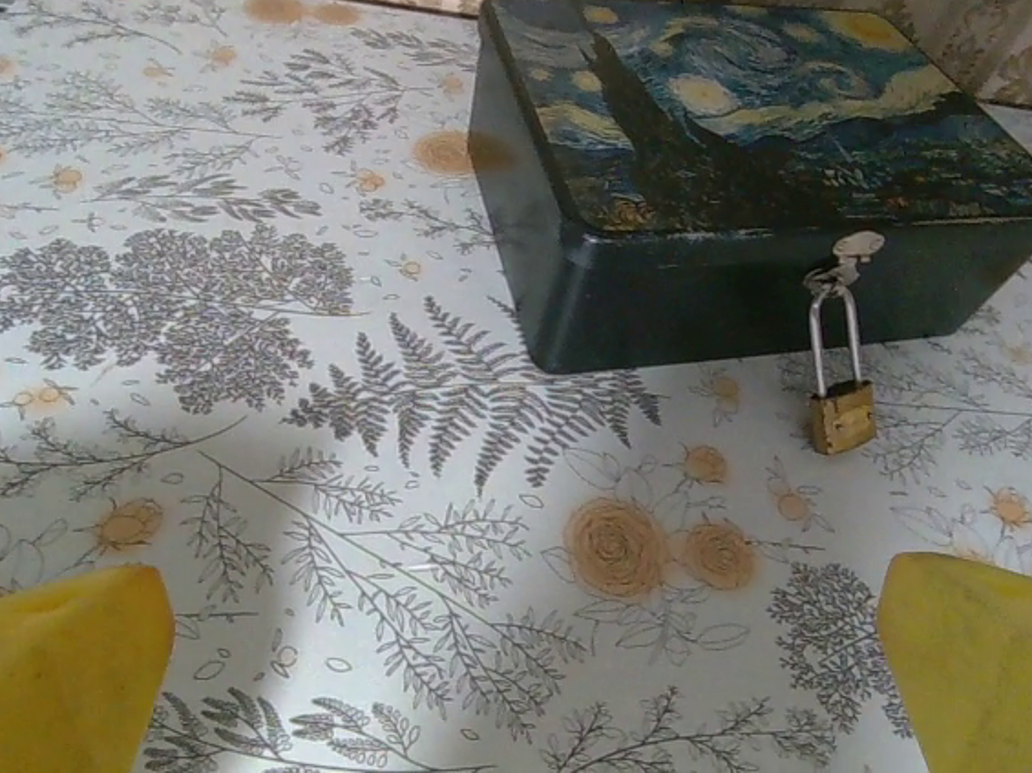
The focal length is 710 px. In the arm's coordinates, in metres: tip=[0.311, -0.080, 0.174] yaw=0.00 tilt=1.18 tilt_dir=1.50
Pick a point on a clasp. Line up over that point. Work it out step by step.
Clasp: at (852, 247)
Where the gripper would land: below the image
Gap right in the image: about 0.148 m
Gap up in the image: about 0.177 m
Image right, in the arm's axes = (cos(yaw), sin(yaw)) = (cos(0.00), sin(0.00)) = (1.000, 0.000)
Image up, in the arm's axes = (-sin(yaw), cos(yaw)) = (0.000, 1.000)
Move = gap right * image right + gap up * image up = 0.148 * (1.000, 0.000) + 0.177 * (0.000, 1.000) = (0.148, 0.177) m
New position = tip + move = (0.311, -0.080) + (0.148, 0.177) = (0.459, 0.097) m
Distance to move = sqrt(0.148^2 + 0.177^2) = 0.231 m
Lined up before the move (within 0.02 m)? 0.231 >= 0.02, so no
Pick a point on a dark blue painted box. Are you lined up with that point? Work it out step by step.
Dark blue painted box: at (740, 132)
Where the gripper would land: below the image
Gap right in the image: about 0.109 m
Gap up in the image: about 0.234 m
Image right, in the arm's axes = (cos(yaw), sin(yaw)) = (cos(0.00), sin(0.00)) = (1.000, 0.000)
Image up, in the arm's axes = (-sin(yaw), cos(yaw)) = (0.000, 1.000)
Move = gap right * image right + gap up * image up = 0.109 * (1.000, 0.000) + 0.234 * (0.000, 1.000) = (0.109, 0.234) m
New position = tip + move = (0.311, -0.080) + (0.109, 0.234) = (0.420, 0.154) m
Distance to move = sqrt(0.109^2 + 0.234^2) = 0.258 m
Lined up (within 0.02 m)? 0.258 >= 0.02, so no
